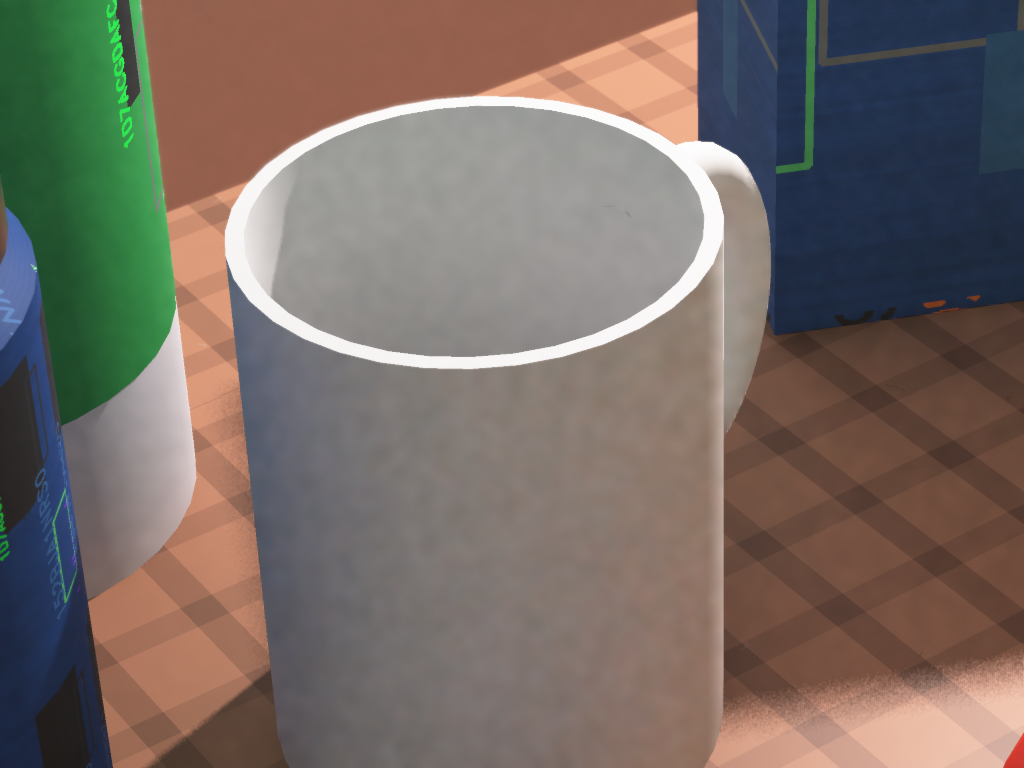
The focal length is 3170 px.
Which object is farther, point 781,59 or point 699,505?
point 781,59

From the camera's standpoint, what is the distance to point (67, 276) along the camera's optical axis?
54.7 centimetres

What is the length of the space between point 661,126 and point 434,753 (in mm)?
237

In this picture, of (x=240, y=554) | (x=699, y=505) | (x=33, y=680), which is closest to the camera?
(x=33, y=680)

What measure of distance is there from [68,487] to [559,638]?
81 millimetres

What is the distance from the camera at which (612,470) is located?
1.591 feet

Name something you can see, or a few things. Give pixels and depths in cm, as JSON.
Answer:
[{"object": "mug", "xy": [495, 480], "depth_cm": 47.9}]

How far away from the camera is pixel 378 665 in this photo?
1.660ft

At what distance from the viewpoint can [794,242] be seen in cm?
63.2

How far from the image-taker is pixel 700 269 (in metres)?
0.486

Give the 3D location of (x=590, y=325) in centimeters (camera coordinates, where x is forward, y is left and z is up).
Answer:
(54.8, -1.4, 1.0)

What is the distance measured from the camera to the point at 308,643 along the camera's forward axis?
515mm

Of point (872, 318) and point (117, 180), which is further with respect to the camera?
point (872, 318)

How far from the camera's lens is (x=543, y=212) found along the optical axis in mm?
538

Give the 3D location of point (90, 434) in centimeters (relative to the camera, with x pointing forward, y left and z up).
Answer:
(56.7, 7.5, -0.9)

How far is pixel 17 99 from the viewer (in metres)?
0.523

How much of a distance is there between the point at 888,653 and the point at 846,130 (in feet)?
0.366

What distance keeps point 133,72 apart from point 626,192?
9.1 centimetres
